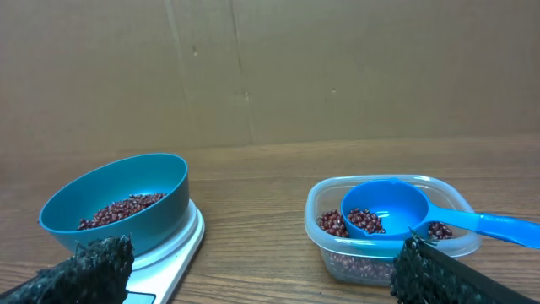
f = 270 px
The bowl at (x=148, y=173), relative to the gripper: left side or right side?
Left.
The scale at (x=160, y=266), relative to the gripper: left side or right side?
Left.
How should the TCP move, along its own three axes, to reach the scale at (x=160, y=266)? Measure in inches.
4.9 in to the left, then 7.1 in down, then 6.2 in forward.
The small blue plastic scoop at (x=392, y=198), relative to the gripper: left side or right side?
Right.
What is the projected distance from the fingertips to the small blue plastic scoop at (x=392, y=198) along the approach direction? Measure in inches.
7.7 in.
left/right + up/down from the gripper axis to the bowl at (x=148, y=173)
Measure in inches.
7.1 in to the left, then 5.2 in down.
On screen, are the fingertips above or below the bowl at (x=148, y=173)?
Below.
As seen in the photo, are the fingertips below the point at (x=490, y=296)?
No.
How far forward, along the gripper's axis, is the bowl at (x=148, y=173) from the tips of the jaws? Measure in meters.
0.287 m.
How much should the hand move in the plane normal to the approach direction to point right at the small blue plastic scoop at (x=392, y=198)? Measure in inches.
5.7 in to the right, then 4.4 in down.
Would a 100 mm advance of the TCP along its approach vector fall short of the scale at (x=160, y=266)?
Yes.
